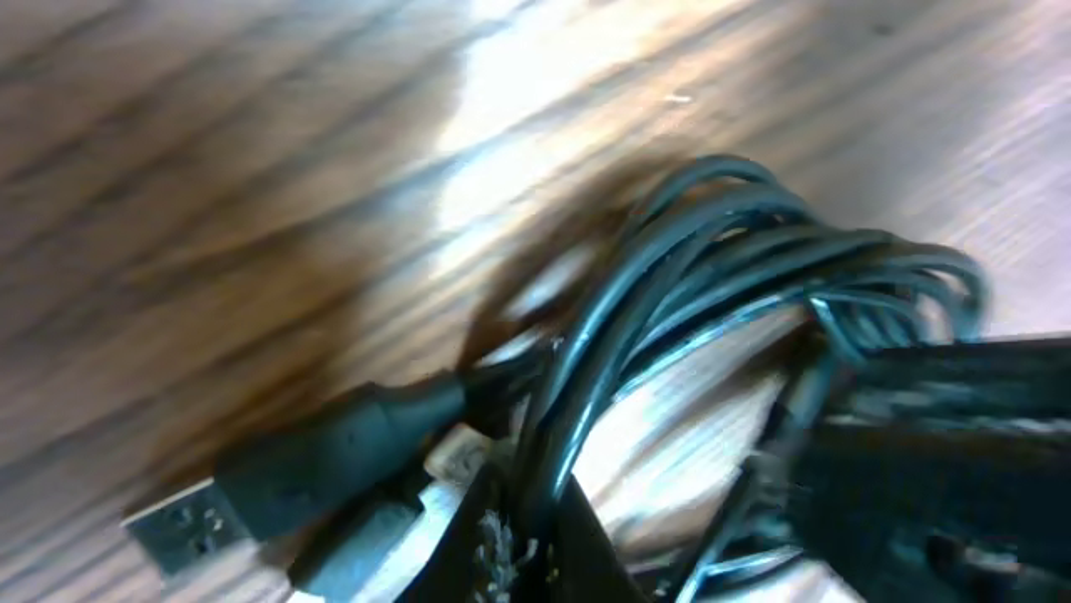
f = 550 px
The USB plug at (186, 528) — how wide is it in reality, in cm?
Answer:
approximately 1.3 centimetres
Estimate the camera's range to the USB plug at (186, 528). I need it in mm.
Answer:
approximately 82 millimetres
